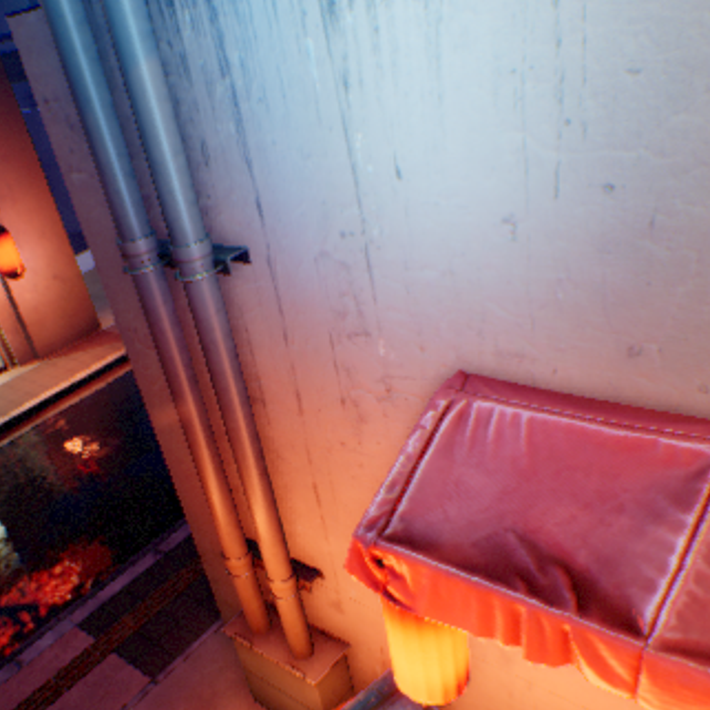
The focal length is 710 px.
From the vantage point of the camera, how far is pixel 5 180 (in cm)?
1372

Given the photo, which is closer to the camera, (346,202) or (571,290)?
(571,290)

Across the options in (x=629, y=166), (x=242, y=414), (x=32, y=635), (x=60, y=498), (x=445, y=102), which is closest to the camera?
(x=629, y=166)

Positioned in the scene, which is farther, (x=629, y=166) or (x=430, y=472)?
(x=430, y=472)

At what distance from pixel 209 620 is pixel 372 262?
5211 millimetres

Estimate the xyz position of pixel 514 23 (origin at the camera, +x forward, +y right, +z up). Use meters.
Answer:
(2.82, 0.55, 1.14)

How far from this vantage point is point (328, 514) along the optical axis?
4.89 metres

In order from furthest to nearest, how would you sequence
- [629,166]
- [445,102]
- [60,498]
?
[60,498] → [445,102] → [629,166]

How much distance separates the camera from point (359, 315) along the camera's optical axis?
3.89 metres

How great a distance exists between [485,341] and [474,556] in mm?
1036

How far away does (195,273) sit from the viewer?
13.2 ft

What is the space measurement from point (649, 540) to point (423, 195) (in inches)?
68.2

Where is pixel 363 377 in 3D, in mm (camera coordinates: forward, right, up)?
(4070, 38, -150)

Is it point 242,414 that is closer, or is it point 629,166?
point 629,166

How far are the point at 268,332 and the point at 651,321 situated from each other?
223 cm

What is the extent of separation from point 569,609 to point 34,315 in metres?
14.1

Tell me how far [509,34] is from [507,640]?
2.28 m

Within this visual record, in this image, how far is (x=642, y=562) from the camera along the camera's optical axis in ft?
8.73

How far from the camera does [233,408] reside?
4401mm

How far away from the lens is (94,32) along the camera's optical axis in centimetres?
418

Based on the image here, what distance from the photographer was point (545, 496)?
306 centimetres

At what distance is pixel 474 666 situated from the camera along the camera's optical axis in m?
4.65

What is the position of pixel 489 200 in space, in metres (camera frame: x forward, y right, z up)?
(3.16, 0.54, 0.61)
